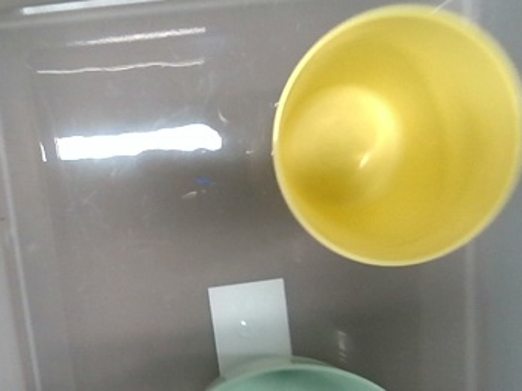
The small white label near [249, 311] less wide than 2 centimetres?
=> no
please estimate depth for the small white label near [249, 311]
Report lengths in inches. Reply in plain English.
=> The camera is separated from the small white label near [249, 311] by 10.9 inches.
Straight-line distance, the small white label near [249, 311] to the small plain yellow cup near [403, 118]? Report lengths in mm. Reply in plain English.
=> Going straight from the small white label near [249, 311] to the small plain yellow cup near [403, 118] covers 108 millimetres.
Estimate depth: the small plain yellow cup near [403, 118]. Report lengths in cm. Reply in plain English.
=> From the lens, the small plain yellow cup near [403, 118] is about 24.0 centimetres away.
